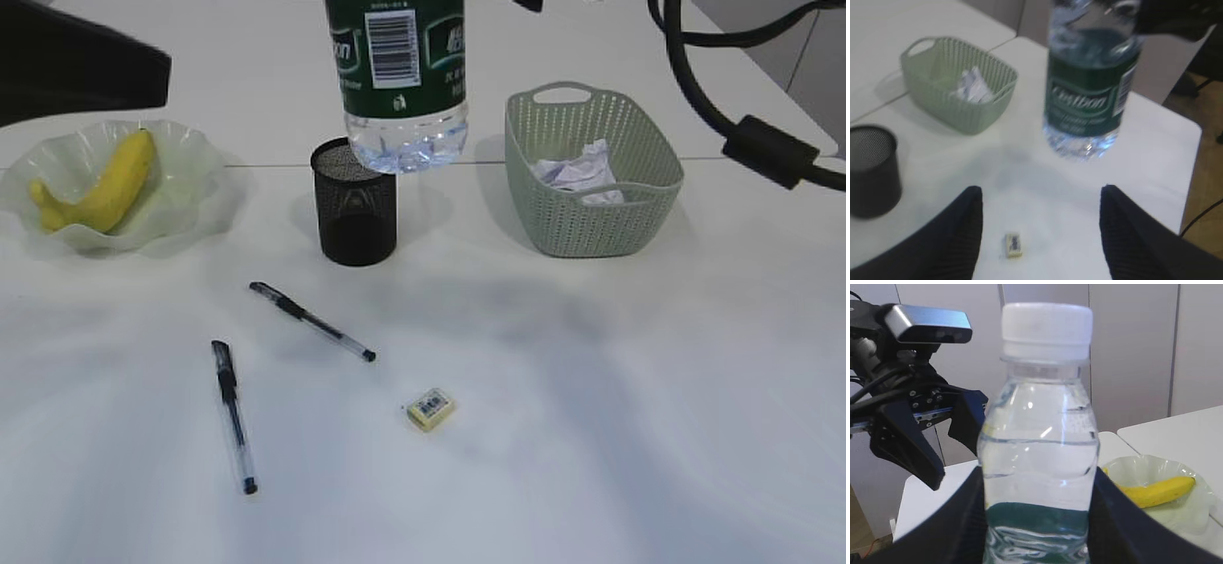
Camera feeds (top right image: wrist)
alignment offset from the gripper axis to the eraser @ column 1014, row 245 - 3.7 cm to the left / 23.6 cm down
